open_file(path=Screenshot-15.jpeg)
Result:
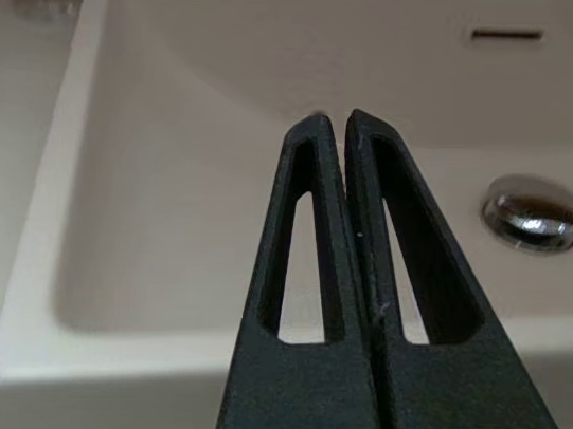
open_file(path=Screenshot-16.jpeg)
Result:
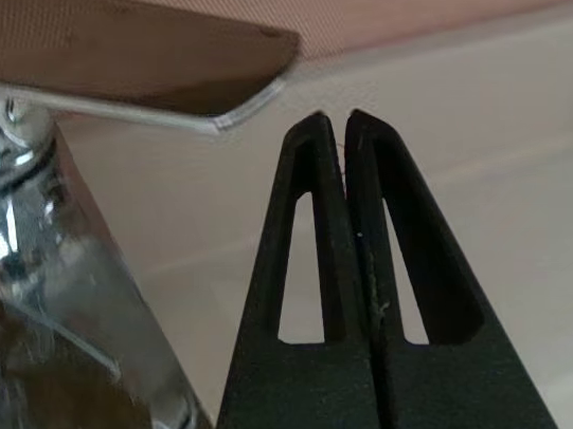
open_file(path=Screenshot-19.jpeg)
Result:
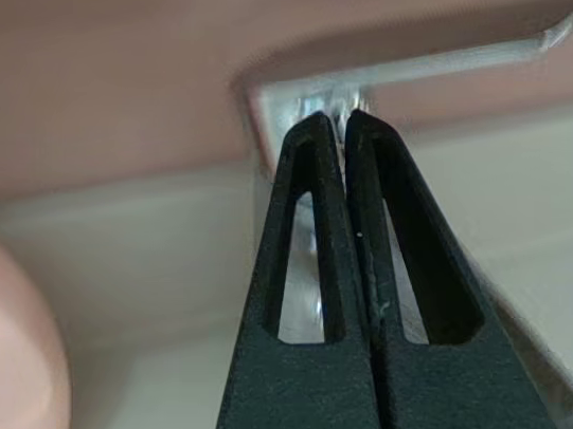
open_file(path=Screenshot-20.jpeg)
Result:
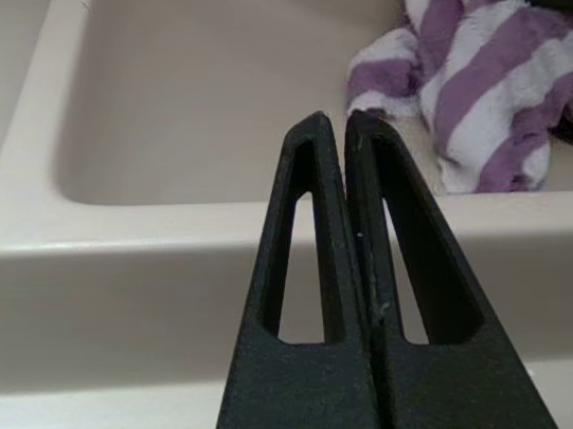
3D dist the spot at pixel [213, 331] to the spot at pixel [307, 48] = 28.6 centimetres.
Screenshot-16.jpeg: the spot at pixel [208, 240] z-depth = 28.5 centimetres.
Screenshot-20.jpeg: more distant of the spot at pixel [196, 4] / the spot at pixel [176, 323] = The spot at pixel [196, 4].
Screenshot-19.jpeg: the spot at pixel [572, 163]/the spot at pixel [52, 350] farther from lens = The spot at pixel [572, 163].
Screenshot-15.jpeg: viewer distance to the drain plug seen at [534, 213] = 45.9 centimetres.
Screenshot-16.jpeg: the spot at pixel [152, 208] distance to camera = 26.2 centimetres.
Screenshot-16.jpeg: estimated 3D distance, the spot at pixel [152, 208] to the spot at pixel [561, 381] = 16.5 centimetres.
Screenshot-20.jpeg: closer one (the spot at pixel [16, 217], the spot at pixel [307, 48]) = The spot at pixel [16, 217].
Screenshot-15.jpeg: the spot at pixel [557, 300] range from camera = 41.0 centimetres.
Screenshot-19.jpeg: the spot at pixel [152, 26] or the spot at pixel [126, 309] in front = The spot at pixel [152, 26].
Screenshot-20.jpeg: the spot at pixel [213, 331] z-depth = 18.1 centimetres.
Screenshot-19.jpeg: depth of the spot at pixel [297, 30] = 25.4 centimetres.
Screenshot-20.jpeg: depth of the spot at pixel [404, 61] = 40.6 centimetres.
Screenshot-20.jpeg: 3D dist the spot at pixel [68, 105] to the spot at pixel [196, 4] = 22.4 centimetres.
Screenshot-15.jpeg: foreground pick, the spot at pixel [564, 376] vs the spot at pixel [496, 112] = The spot at pixel [564, 376].
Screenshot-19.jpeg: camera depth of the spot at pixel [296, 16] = 25.0 centimetres.
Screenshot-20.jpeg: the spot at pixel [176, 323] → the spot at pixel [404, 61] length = 27.4 centimetres.
